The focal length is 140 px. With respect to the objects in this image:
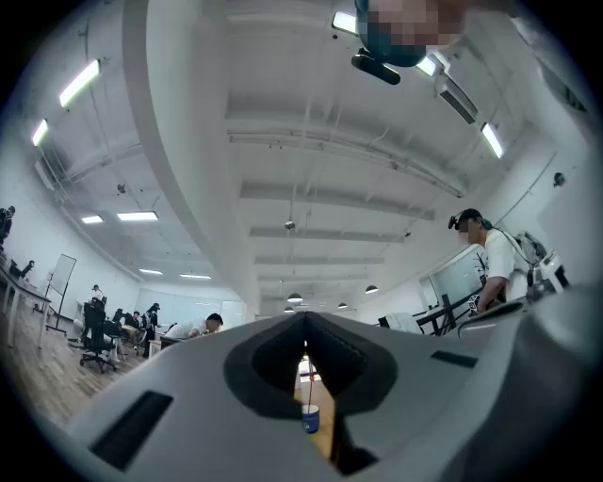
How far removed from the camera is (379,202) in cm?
325.8

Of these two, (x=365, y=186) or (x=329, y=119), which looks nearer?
(x=329, y=119)

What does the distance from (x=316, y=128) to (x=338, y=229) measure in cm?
290.6

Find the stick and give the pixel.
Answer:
(309, 399)

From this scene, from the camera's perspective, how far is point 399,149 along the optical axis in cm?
193.0

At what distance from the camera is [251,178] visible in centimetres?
254.1

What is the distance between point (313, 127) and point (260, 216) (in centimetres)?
236.2

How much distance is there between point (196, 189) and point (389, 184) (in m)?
3.501

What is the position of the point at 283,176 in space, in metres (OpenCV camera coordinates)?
(-0.351, -1.257, 2.567)

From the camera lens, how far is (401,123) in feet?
5.282

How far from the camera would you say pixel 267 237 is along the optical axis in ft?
13.244

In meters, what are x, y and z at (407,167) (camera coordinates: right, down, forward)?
(1.964, -1.392, 2.096)

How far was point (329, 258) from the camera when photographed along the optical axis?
5.491 meters

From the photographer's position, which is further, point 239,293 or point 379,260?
point 379,260

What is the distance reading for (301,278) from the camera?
598.3 centimetres

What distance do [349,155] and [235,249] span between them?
2.842m

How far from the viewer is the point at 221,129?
1435mm

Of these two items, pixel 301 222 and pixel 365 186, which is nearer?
pixel 365 186
